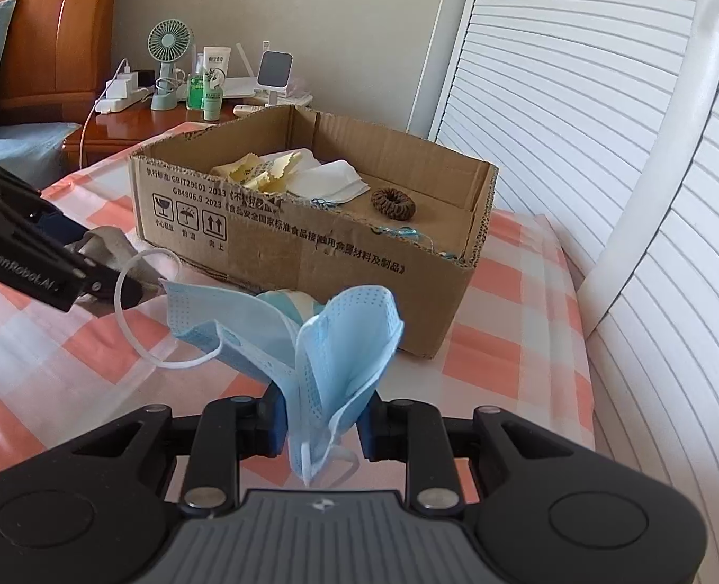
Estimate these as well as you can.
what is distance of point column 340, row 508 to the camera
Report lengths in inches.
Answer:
2 in, roughly.
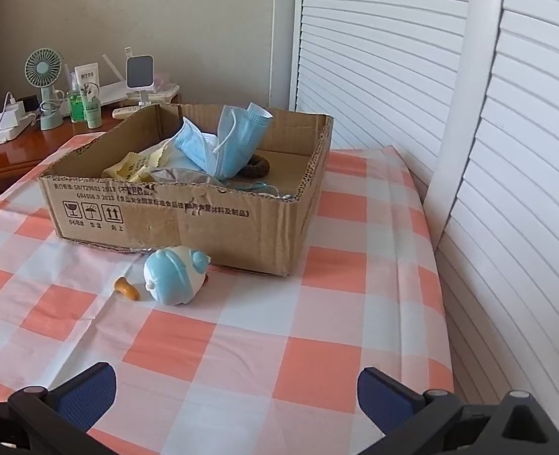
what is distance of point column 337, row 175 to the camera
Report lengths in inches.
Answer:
19 in, roughly.
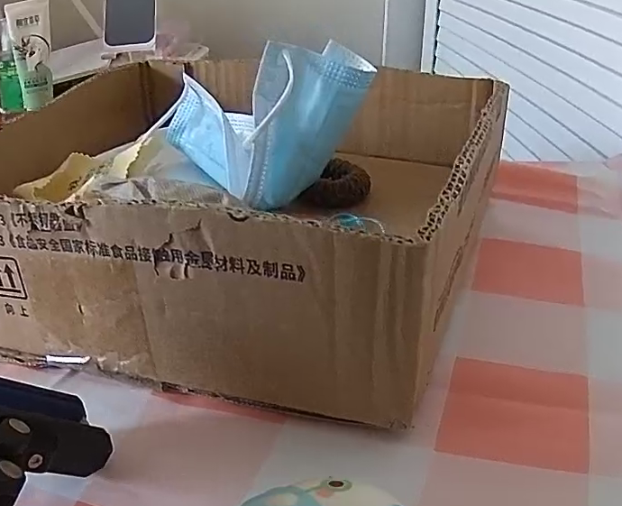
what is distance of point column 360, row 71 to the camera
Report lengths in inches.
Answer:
12 in, roughly.
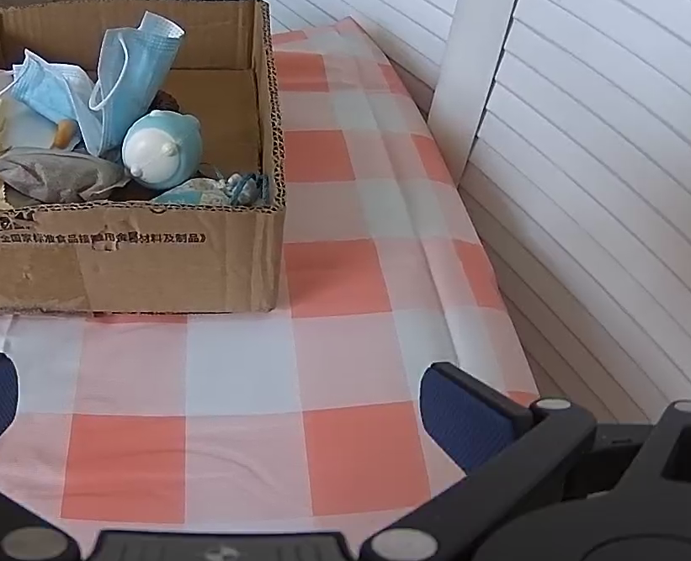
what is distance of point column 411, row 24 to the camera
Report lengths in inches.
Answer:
21 in, roughly.
